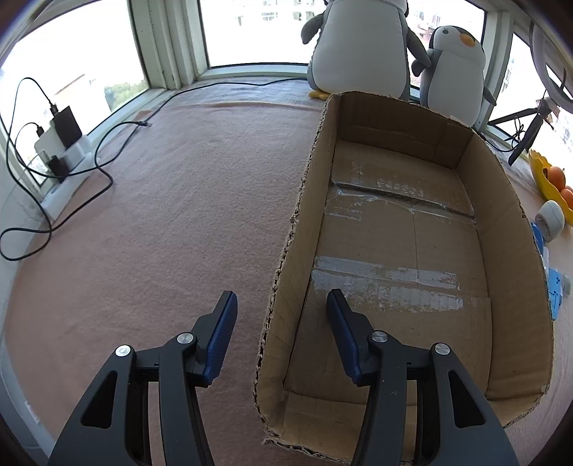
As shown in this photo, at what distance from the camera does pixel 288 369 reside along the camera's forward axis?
0.346 feet

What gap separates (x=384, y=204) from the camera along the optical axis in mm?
167

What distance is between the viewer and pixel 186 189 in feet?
0.636

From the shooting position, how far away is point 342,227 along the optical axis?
15.7 cm

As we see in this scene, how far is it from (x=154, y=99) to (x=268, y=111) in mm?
321

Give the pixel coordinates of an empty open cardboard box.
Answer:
[494, 251]

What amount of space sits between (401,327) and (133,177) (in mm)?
298

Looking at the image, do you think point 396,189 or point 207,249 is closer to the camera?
point 207,249

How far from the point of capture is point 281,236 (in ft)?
0.526

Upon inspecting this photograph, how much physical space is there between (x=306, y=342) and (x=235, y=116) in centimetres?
29.1

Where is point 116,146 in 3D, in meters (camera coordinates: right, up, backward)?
(-0.278, 0.155, -0.270)

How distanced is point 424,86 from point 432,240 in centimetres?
32.1

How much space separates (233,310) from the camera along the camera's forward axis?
0.368 ft

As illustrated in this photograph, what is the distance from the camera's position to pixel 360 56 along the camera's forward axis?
230mm

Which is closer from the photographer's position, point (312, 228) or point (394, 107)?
point (312, 228)

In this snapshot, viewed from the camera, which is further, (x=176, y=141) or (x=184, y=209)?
(x=176, y=141)

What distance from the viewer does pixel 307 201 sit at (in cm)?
10.9

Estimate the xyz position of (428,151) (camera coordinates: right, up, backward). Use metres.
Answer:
(0.164, 0.097, -0.194)
